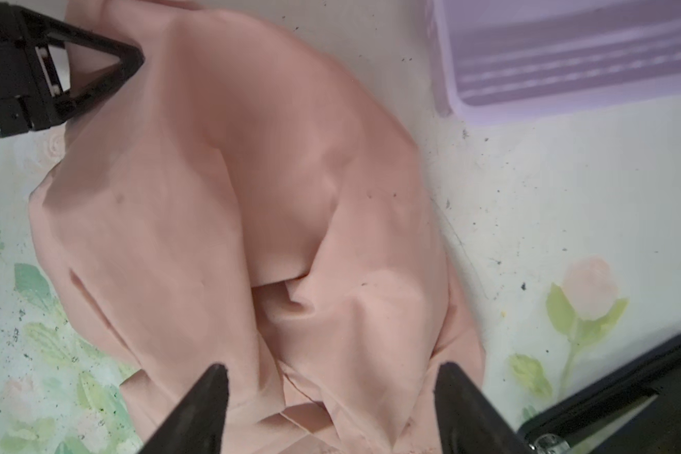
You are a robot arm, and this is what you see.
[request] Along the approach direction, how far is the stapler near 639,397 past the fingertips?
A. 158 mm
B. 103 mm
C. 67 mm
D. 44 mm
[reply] B. 103 mm
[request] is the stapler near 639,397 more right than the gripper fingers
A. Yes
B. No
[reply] A. Yes
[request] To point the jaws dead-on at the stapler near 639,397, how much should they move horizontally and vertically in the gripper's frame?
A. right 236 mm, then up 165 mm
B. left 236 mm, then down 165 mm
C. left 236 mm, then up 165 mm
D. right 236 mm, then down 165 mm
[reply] D. right 236 mm, then down 165 mm
